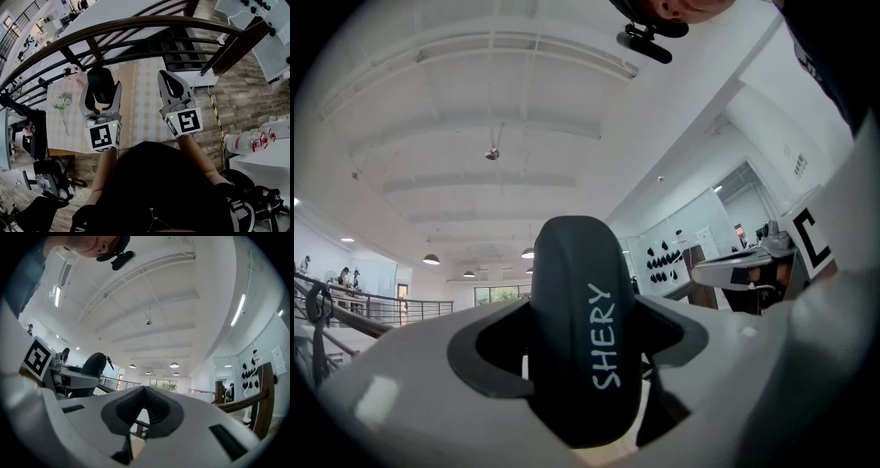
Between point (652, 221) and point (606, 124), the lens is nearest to point (606, 124).
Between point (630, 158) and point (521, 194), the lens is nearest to point (630, 158).
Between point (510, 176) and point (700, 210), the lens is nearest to point (700, 210).
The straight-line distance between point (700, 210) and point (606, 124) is 2.6 metres.
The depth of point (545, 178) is 3.3 metres.
